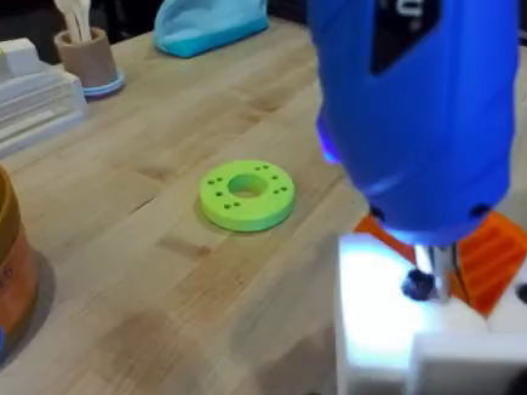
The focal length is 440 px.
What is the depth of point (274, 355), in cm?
30.5
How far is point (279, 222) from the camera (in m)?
0.407
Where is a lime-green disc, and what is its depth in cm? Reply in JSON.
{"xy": [246, 193], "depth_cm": 43.2}
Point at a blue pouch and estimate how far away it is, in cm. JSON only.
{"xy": [212, 13], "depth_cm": 69.1}
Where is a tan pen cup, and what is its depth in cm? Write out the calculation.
Location: (86, 57)
Endpoints: (63, 64), (110, 50)
Span in the image = √((110 − 63)² + (64 − 50)²) = 49 px
Physical span ≈ 5.6 cm
Depth = focal length × physical span / span in the image = 440 × 5.6 / 49 = 50.3 cm
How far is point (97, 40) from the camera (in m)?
0.530
